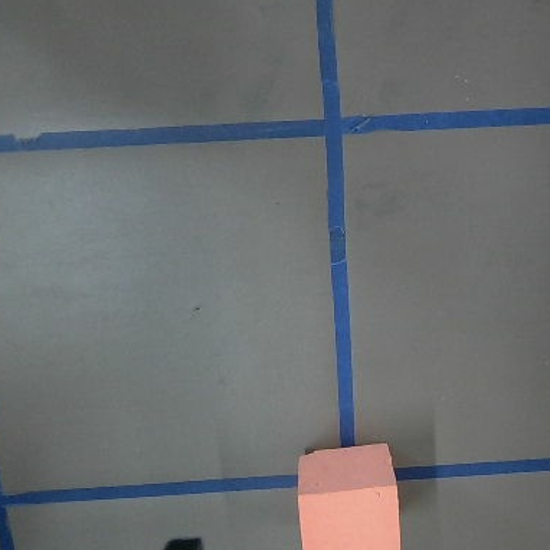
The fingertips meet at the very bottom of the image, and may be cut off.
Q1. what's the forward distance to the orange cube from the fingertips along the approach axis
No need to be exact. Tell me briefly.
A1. 9in ahead.

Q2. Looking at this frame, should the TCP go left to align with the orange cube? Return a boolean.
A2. True

